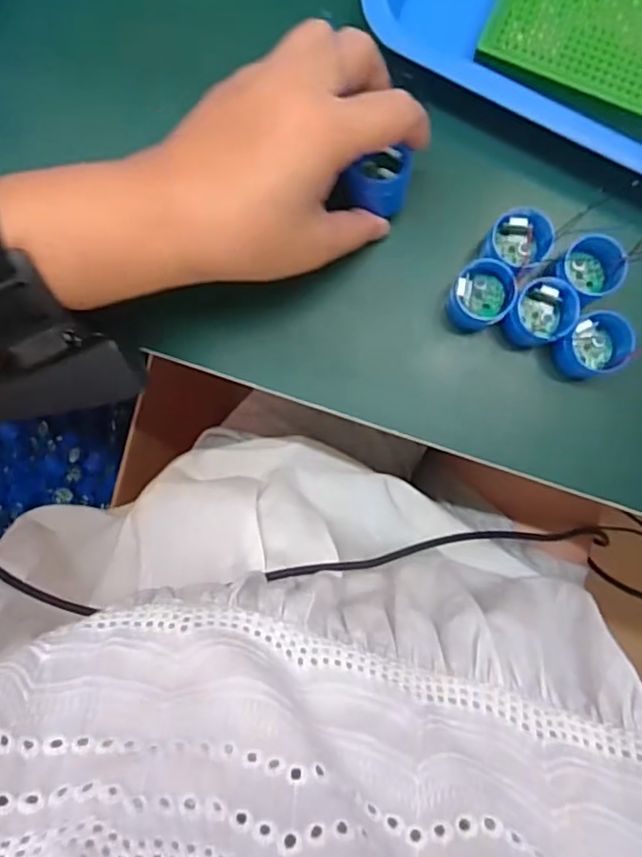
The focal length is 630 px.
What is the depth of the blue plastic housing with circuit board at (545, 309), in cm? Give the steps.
Opposite edges: (503, 319), (578, 319)
True span ≈ 3.7 cm
Apparent span = 578 - 503 = 75 px
Distance = focal length × true span / apparent span = 630 × 3.7 / 75 = 31.1 cm
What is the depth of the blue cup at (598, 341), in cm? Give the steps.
Opposite edges: (552, 348), (635, 347)
True span ≈ 4.1 cm
Apparent span = √((635 - 552)² + (348 - 347)²) = 83 px
Distance = focal length × true span / apparent span = 630 × 4.1 / 83 = 31.1 cm
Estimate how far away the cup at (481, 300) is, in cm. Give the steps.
Opposite edges: (478, 258), (477, 332)
True span ≈ 3.7 cm
Apparent span = √((478 - 477)² + (332 - 258)²) = 74 px
Distance = focal length × true span / apparent span = 630 × 3.7 / 74 = 31.5 cm
